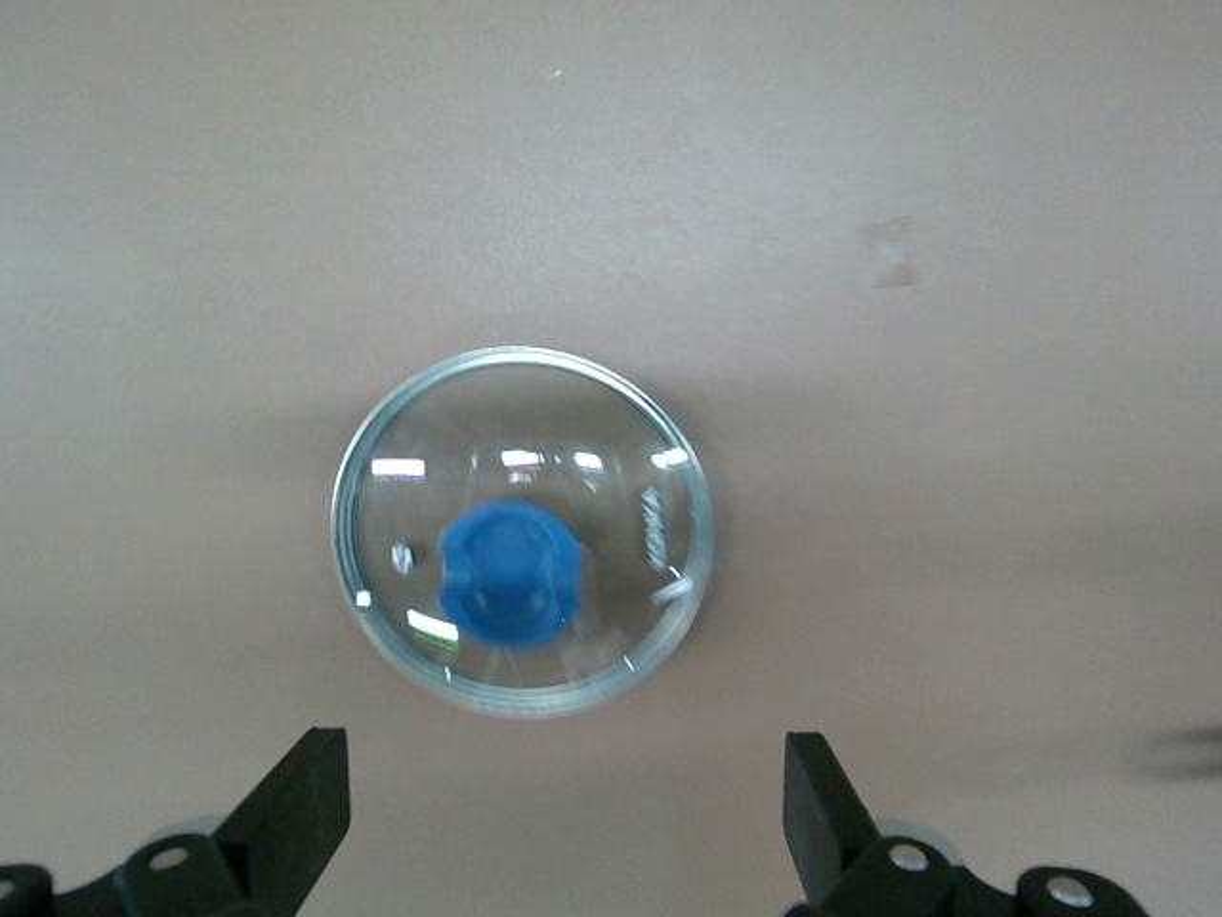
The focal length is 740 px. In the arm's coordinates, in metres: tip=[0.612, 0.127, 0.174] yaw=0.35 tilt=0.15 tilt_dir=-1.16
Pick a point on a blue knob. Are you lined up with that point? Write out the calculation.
Blue knob: at (510, 558)
Going straight down, the gripper lands at: (590, 511)
Gap right in the image ≈ -0.032 m
Gap up in the image ≈ -0.006 m
Image right, in the arm's axes = (cos(yaw), sin(yaw)) = (cos(0.35), sin(0.35)) = (0.939, 0.343)
Image up, in the arm's axes = (-sin(yaw), cos(yaw)) = (-0.343, 0.939)
Move = gap right × image right + gap up × image up = -0.032 × (0.939, 0.343) + (-0.006) × (-0.343, 0.939) = (-0.028, -0.017) m
Goal = tip + move = (0.612, 0.127) + (-0.028, -0.017) = (0.584, 0.110) m
Distance to move = √((-0.028)² + (-0.017)²) = 0.033 m
Lined up (within 0.02 m)? 0.033 ≥ 0.02, so no
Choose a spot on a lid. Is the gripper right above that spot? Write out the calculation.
Lid: at (524, 514)
Going straight down, the gripper lands at: (590, 511)
Gap right in the image ≈ -0.026 m
Gap up in the image ≈ 0.010 m
Image right, in the arm's axes = (cos(yaw), sin(yaw)) = (cos(0.35), sin(0.35)) = (0.939, 0.343)
Image up, in the arm's axes = (-sin(yaw), cos(yaw)) = (-0.343, 0.939)
Move = gap right × image right + gap up × image up = -0.026 × (0.939, 0.343) + 0.010 × (-0.343, 0.939) = (-0.028, 0.000) m
Goal = tip + move = (0.612, 0.127) + (-0.028, 0.000) = (0.584, 0.127) m
Distance to move = √((-0.028)² + 0.000²) = 0.028 m
Lined up (within 0.02 m)? 0.028 ≥ 0.02, so no
